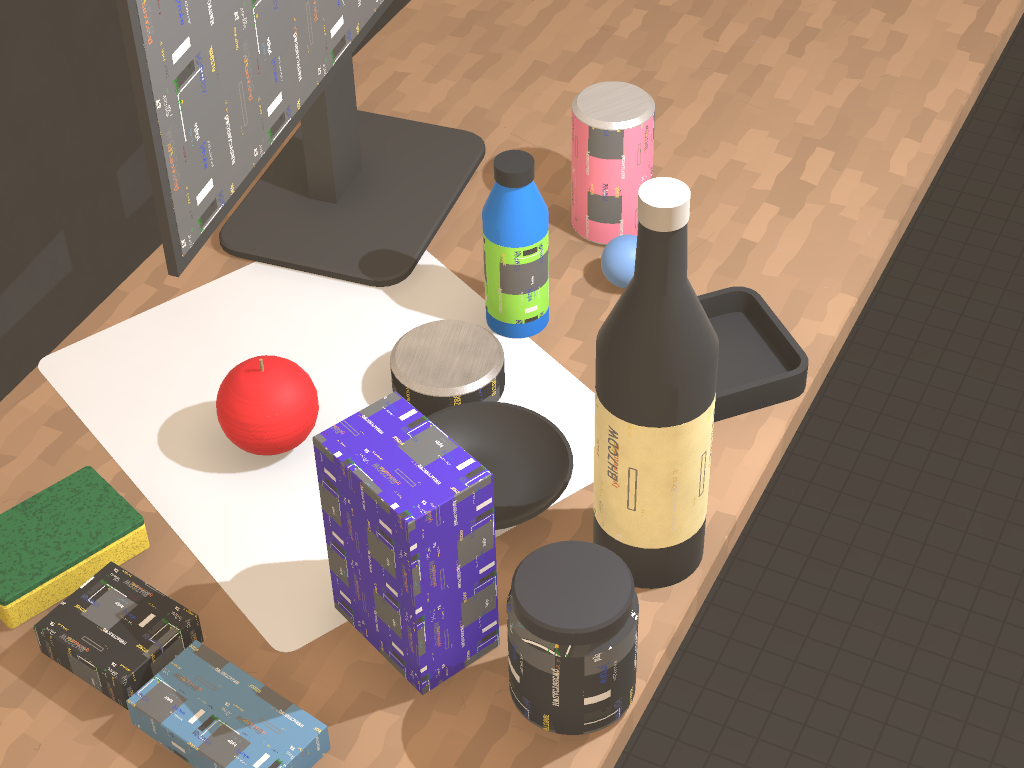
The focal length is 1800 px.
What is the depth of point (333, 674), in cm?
115.9
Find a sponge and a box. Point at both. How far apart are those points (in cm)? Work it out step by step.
Sponge: at (63, 542), depth ≈ 120.8 cm
Box: at (117, 632), depth ≈ 115.2 cm
Offset in the image plane ≈ 7.2 cm
Depth offset = 120.8 - 115.2 = 5.6 cm
Straight-line distance = √(offset in the image plane² + depth offset²) = √(7.2² + 5.6²) = 9.1 cm
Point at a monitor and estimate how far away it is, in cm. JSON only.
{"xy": [244, 108], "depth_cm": 128.3}
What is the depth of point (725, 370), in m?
1.362
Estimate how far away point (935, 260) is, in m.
2.901
